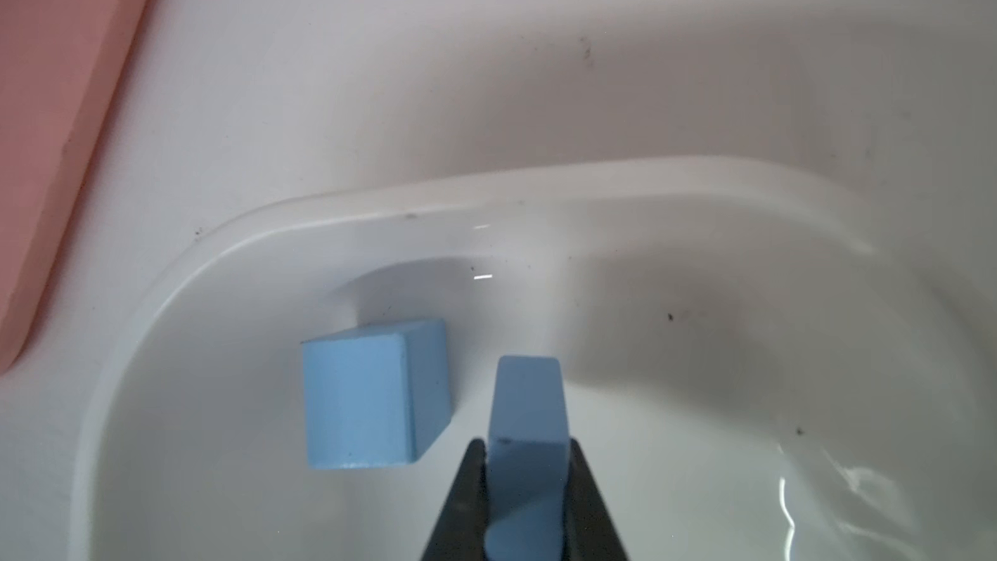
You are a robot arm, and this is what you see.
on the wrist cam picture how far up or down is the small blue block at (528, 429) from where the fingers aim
Nudge it 1.7cm up.
